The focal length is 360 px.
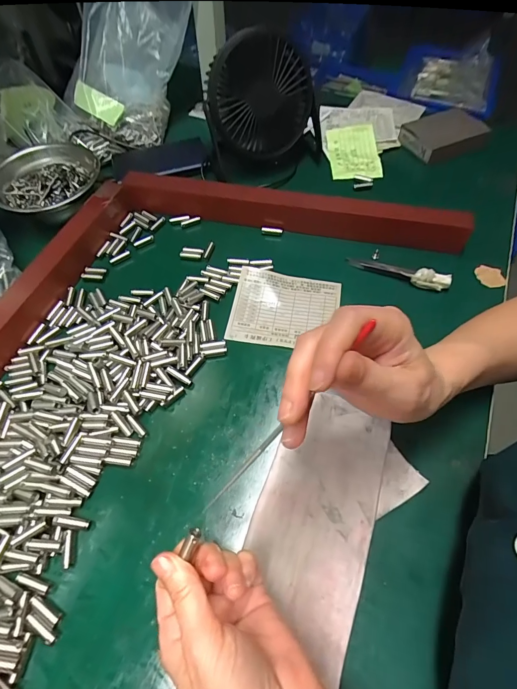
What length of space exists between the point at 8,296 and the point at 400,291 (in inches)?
16.31

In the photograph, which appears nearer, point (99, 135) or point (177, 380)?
point (177, 380)

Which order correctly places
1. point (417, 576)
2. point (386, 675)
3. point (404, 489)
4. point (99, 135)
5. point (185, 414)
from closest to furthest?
point (386, 675) < point (417, 576) < point (404, 489) < point (185, 414) < point (99, 135)

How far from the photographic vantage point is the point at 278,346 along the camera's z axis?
346 millimetres

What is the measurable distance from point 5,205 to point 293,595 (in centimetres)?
47.8

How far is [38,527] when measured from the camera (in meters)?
0.26

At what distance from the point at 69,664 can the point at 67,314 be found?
0.28m

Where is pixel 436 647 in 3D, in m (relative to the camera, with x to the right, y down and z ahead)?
(0.115, 0.196, 0.231)

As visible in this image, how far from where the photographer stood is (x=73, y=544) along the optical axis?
26.3 cm

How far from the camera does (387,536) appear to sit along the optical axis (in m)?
0.26

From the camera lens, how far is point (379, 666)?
0.23 meters

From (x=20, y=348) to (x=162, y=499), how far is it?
207mm

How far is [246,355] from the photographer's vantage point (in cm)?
34.5

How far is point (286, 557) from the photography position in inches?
9.95

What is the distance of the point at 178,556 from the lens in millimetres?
205

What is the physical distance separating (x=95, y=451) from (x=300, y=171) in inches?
16.89

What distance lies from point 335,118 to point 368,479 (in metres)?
0.52

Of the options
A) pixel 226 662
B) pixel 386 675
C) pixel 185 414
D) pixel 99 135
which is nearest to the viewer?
pixel 226 662

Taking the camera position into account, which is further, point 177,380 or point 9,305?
point 9,305

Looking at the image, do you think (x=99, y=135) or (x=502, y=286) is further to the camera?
(x=99, y=135)

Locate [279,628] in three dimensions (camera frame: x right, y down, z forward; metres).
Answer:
(0.012, 0.160, 0.201)

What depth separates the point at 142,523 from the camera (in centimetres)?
27.3

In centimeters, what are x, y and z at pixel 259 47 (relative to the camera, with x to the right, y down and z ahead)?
(0.1, -32.0, 38.7)
